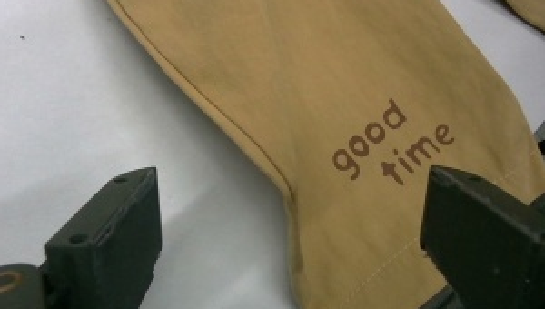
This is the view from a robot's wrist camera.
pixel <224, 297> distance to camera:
0.13 m.
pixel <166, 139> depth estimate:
0.14 m.
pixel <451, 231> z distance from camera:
0.09 m.
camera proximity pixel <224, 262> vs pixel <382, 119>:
Pixel <224, 262>.
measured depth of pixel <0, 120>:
0.12 m.
